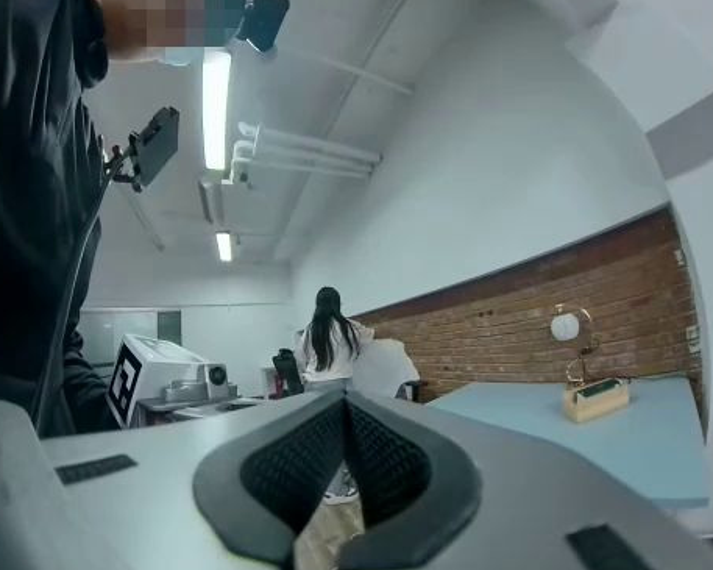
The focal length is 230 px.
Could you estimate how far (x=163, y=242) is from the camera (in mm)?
3988

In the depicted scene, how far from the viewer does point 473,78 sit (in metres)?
1.147

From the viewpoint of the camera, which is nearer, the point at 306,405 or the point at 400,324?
the point at 306,405

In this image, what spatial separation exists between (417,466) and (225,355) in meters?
5.409

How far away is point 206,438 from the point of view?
2.45 inches

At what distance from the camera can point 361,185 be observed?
8.154 ft

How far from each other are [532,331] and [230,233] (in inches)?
149.74

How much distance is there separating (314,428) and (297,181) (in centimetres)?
318.1

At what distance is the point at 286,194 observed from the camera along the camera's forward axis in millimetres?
3066

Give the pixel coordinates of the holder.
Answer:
[593,400]

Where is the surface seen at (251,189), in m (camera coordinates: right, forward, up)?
(-1.122, 2.297, 1.025)

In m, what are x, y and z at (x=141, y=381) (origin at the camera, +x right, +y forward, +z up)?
(-0.161, 0.132, -0.074)

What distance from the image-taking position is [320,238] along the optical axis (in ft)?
11.819

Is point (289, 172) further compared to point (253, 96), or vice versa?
point (289, 172)

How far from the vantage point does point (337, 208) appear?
3035mm

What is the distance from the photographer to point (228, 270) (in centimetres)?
489.6

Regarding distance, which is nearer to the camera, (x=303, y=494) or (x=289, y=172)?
(x=303, y=494)

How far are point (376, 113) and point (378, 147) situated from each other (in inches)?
13.25
